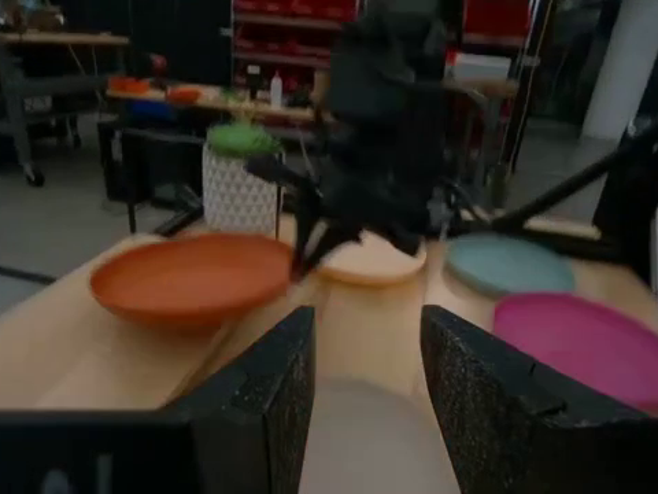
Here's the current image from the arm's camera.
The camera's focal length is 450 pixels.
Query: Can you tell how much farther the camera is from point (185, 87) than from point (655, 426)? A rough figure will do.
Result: 3.3 m.
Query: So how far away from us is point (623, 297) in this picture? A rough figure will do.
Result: 0.6 m.
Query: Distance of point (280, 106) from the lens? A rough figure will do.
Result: 2.9 m.
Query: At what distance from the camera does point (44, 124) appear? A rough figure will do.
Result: 3.8 m.
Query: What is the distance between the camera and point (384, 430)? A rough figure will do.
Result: 0.4 m.
